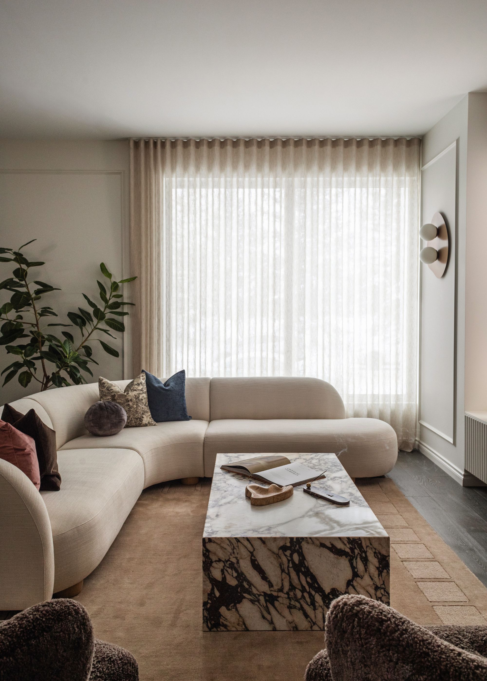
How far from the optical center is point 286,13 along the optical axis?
8.28 feet

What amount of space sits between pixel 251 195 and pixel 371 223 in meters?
1.17

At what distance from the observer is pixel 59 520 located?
76.8 inches

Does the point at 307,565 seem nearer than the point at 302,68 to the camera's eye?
Yes

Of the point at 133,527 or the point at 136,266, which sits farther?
the point at 136,266

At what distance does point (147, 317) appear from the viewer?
14.5ft

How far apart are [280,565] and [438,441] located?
2688 millimetres

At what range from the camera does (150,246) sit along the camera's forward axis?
14.4 ft

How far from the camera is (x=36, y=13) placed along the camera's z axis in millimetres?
2527

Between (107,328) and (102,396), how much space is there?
3.64ft

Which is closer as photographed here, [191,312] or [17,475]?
[17,475]

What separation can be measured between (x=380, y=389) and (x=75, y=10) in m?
3.70

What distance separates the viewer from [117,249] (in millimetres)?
4480

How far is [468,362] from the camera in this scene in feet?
11.3

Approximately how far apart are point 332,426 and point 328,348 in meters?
1.14

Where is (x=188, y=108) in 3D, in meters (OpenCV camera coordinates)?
(-0.44, -1.85, 3.71)

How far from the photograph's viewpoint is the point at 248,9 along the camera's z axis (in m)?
2.49

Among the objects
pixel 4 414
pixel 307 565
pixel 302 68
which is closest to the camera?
pixel 307 565

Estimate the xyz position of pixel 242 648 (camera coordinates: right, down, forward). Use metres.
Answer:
(0.00, 1.09, 1.64)

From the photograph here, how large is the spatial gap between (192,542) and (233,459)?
49cm

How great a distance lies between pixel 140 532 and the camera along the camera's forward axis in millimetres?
2604

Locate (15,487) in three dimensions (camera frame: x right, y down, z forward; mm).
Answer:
(-846, 545, 1724)

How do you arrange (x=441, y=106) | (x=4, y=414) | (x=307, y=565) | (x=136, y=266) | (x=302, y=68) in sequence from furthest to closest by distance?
(x=136, y=266)
(x=441, y=106)
(x=302, y=68)
(x=4, y=414)
(x=307, y=565)
